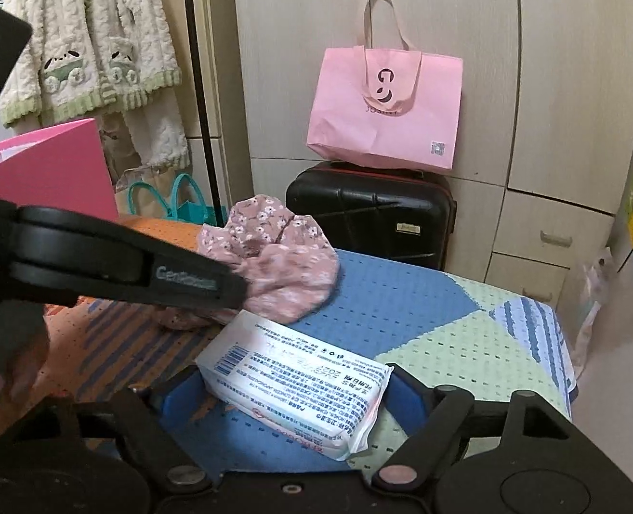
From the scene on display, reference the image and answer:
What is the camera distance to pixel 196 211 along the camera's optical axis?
3.532ft

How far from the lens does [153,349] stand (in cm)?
17.7

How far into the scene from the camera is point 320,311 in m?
0.204

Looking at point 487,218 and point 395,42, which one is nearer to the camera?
point 395,42

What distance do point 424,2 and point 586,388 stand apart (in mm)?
1036

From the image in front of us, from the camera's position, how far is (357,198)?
28.32 inches

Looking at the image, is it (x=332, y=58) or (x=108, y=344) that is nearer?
(x=108, y=344)

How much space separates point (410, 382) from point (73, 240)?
0.111m

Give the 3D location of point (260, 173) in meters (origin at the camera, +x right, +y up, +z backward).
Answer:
(-0.158, 0.245, -1.014)

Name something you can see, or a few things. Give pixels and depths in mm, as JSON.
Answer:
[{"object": "white printed soft packet", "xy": [297, 385], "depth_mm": 126}]

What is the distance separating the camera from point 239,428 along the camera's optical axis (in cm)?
13.5

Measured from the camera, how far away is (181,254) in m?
0.100

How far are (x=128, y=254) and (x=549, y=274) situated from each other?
1.061 meters

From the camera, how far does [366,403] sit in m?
0.119

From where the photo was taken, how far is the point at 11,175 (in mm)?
169

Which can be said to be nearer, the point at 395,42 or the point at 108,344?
the point at 108,344

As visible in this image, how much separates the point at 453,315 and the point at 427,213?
20.21 inches

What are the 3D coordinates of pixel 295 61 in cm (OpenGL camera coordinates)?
(-4.4, 49.8, -81.3)
